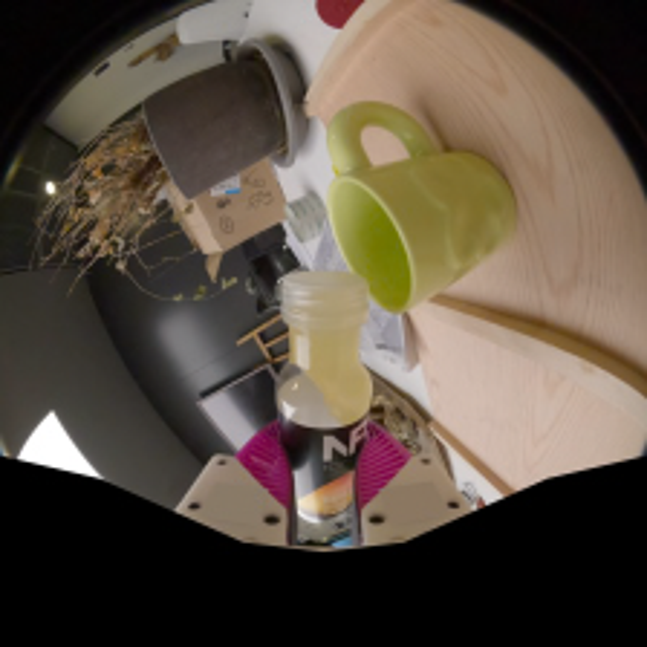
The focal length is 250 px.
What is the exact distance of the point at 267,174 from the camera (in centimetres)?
55.9

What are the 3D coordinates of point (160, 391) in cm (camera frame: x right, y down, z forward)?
(-179.7, 75.5, 224.4)

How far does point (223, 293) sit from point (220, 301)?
0.087 meters

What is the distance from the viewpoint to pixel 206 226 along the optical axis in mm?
571

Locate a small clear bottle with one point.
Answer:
(324, 371)

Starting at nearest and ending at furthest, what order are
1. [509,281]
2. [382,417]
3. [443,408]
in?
[509,281], [443,408], [382,417]

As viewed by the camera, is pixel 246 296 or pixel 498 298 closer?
pixel 498 298

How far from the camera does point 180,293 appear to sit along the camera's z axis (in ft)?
7.039

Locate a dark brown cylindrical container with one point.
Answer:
[218, 111]

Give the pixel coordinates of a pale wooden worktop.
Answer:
[506,116]

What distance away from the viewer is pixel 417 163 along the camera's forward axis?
97mm

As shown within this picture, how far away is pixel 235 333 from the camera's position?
2.343 metres

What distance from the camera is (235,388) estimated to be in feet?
7.713

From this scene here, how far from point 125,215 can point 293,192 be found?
1.232 ft

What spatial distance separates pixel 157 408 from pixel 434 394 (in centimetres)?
293.4

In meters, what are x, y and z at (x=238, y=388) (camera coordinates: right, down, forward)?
(-0.866, 0.661, 2.357)

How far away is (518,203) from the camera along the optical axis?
0.103 metres

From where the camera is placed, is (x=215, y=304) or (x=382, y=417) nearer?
(x=382, y=417)

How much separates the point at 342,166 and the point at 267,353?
2370 mm

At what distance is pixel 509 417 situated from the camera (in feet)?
0.645

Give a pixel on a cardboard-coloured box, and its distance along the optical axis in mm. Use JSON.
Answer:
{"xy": [238, 209], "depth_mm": 577}
